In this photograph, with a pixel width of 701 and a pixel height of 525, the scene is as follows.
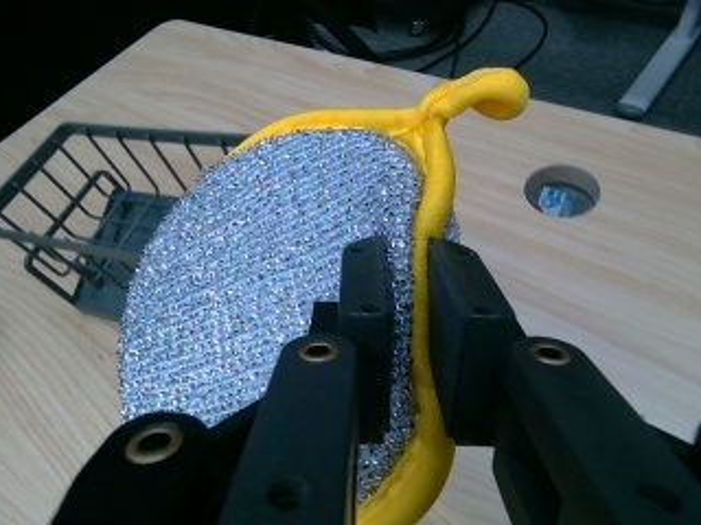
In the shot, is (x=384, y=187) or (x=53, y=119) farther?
(x=53, y=119)

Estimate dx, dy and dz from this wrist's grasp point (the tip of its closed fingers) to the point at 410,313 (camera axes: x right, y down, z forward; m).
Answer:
(0.000, 0.005, -0.011)

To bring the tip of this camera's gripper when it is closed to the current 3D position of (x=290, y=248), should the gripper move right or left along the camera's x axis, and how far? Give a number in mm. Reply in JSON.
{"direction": "left", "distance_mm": 28}

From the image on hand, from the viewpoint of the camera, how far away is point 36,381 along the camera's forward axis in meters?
0.334

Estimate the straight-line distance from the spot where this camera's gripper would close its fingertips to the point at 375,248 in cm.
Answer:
1.7

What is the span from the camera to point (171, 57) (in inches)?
21.94

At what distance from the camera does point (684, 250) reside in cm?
28.2

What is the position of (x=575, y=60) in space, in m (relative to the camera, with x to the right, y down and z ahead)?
(0.685, -0.618, 1.418)

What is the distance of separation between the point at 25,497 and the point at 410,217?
308 millimetres

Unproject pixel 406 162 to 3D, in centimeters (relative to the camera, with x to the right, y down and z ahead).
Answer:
(1.5, -2.7, 12.6)

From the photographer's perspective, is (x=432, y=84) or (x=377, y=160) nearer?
(x=377, y=160)

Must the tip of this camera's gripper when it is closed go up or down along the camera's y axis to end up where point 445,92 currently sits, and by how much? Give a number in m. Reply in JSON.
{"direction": "up", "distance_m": 0.056}

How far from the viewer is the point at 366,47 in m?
1.505

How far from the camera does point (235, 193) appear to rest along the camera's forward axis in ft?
0.455

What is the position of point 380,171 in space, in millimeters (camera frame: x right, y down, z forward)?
(8, -24, 126)

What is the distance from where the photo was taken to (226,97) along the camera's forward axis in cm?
48.6

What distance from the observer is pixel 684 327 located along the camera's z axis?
256mm

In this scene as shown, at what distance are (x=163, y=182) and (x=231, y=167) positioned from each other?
0.311 m

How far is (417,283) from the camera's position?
10.5cm

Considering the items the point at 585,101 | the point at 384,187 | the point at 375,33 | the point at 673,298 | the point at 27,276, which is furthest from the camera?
the point at 375,33

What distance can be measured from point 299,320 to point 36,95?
40.77 inches

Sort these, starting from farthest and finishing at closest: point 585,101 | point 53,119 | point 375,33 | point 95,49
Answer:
1. point 375,33
2. point 585,101
3. point 95,49
4. point 53,119

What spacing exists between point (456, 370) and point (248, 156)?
0.097m

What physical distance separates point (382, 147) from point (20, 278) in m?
0.387

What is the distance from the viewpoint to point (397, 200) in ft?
0.391

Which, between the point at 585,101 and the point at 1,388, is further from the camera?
the point at 585,101

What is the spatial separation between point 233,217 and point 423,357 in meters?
0.068
